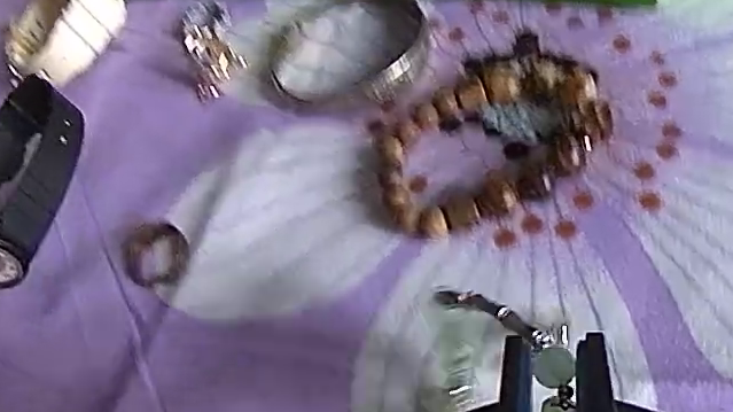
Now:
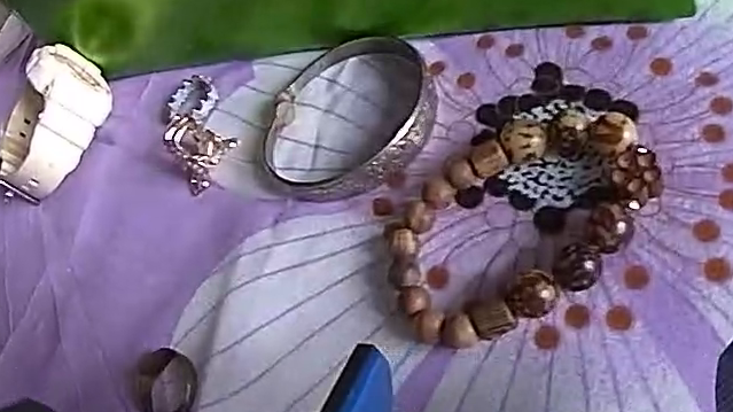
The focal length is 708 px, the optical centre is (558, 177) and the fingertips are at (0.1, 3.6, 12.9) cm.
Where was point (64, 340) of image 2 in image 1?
[59, 212]
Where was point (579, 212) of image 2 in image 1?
[542, 147]
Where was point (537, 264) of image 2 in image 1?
[504, 179]
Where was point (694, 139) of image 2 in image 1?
[642, 102]
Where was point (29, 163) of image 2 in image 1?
[42, 56]
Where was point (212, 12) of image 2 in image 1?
out of view
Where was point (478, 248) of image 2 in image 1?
[454, 164]
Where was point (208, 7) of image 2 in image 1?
out of view
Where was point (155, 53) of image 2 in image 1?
out of view
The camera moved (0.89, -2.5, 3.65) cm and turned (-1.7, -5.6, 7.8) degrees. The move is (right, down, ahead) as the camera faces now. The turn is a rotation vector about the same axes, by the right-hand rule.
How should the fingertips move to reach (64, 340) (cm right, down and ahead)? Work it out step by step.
Same point in image 1: (59, 212)
Lens distortion: too large to triangulate
Depth by eye ≈ 19.2 cm
Right of the camera ≈ -16.7 cm
Down from the camera ≈ 5.5 cm
Offset = (right, down, depth) − fingertips = (-16.7, 5.5, 19.2) − (0.1, 3.6, 12.9) = (-16.8, 1.9, 6.3) cm
Between the fingers? no
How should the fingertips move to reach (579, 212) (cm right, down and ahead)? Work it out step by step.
Same point in image 1: (542, 147)
Lens distortion: small
With the camera's turn undone = (542, 147) rotated by (1.7, 5.6, -7.8) degrees = (606, 124)
Disparity in y = 124 − 212 = -88 px
Pixels from centre = 124 − 177 = -53 px
Depth = (focal length × move down − pixels from centre × move ahead) ÷ disparity = (708 × (-2.5) − (-53) × 3.65) ÷ (-88) = (-1770 − (-193.45)) ÷ (-88) = -1576.55 ÷ (-88) = 17.9 cm
Right of the camera = (x − centre x) × depth ÷ focal length = (579 − 558) × 17.9 ÷ 708 = 0.5 cm
Down from the camera = (y − centre y) × depth ÷ focal length = (212 − 177) × 17.9 ÷ 708 = 0.9 cm
Offset = (right, down, depth) − fingertips = (0.5, 0.9, 17.9) − (0.1, 3.6, 12.9) = (0.4, -2.7, 5.0) cm
Between the fingers? no
